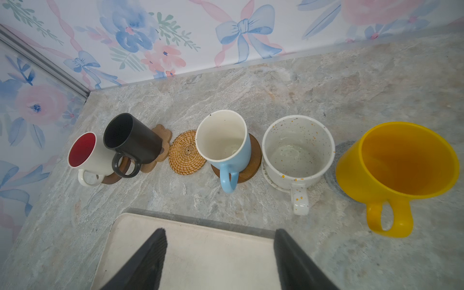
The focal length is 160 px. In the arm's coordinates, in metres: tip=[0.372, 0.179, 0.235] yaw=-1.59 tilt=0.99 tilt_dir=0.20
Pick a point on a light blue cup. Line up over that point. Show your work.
Light blue cup: pixel (228, 124)
Going straight down, the gripper lands at: (256, 237)
Gap right in the picture ≈ -0.024 m
Gap up in the picture ≈ 0.166 m
Picture right, in the arm's axes = (cos(yaw), sin(yaw)) = (cos(-1.59), sin(-1.59)) = (-0.019, -1.000)
Picture up, in the arm's axes = (-sin(yaw), cos(yaw)) = (1.000, -0.019)
Move = gap right * picture right + gap up * picture up = -0.024 * (-0.019, -1.000) + 0.166 * (1.000, -0.019) = (0.166, 0.021) m
Goal = tip + move = (0.372, 0.179) + (0.166, 0.021) = (0.538, 0.200) m
Length of the move = sqrt(0.166^2 + 0.021^2) = 0.167 m
Lined up already (within 0.02 m)? 0.167 >= 0.02, so no
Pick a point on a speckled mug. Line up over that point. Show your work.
Speckled mug: pixel (298, 145)
Going straight down, the gripper lands at: (256, 237)
Gap right in the picture ≈ 0.092 m
Gap up in the picture ≈ 0.139 m
Picture right, in the arm's axes = (cos(yaw), sin(yaw)) = (cos(-1.59), sin(-1.59)) = (-0.019, -1.000)
Picture up, in the arm's axes = (-sin(yaw), cos(yaw)) = (1.000, -0.019)
Move = gap right * picture right + gap up * picture up = 0.092 * (-0.019, -1.000) + 0.139 * (1.000, -0.019) = (0.137, -0.095) m
Goal = tip + move = (0.372, 0.179) + (0.137, -0.095) = (0.509, 0.084) m
Length of the move = sqrt(0.137^2 + (-0.095)^2) = 0.167 m
Lined up already (within 0.02 m)? 0.167 >= 0.02, so no
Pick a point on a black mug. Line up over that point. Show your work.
Black mug: pixel (129, 138)
Going straight down, the gripper lands at: (256, 237)
Gap right in the picture ≈ -0.225 m
Gap up in the picture ≈ 0.167 m
Picture right, in the arm's axes = (cos(yaw), sin(yaw)) = (cos(-1.59), sin(-1.59)) = (-0.019, -1.000)
Picture up, in the arm's axes = (-sin(yaw), cos(yaw)) = (1.000, -0.019)
Move = gap right * picture right + gap up * picture up = -0.225 * (-0.019, -1.000) + 0.167 * (1.000, -0.019) = (0.171, 0.222) m
Goal = tip + move = (0.372, 0.179) + (0.171, 0.222) = (0.543, 0.401) m
Length of the move = sqrt(0.171^2 + 0.222^2) = 0.280 m
Lined up already (within 0.02 m)? 0.280 >= 0.02, so no
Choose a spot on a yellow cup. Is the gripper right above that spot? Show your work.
Yellow cup: pixel (400, 165)
Going straight down, the gripper lands at: (256, 237)
Gap right in the picture ≈ 0.211 m
Gap up in the picture ≈ 0.082 m
Picture right, in the arm's axes = (cos(yaw), sin(yaw)) = (cos(-1.59), sin(-1.59)) = (-0.019, -1.000)
Picture up, in the arm's axes = (-sin(yaw), cos(yaw)) = (1.000, -0.019)
Move = gap right * picture right + gap up * picture up = 0.211 * (-0.019, -1.000) + 0.082 * (1.000, -0.019) = (0.078, -0.213) m
Goal = tip + move = (0.372, 0.179) + (0.078, -0.213) = (0.450, -0.034) m
Length of the move = sqrt(0.078^2 + (-0.213)^2) = 0.227 m
Lined up (within 0.02 m)? 0.227 >= 0.02, so no
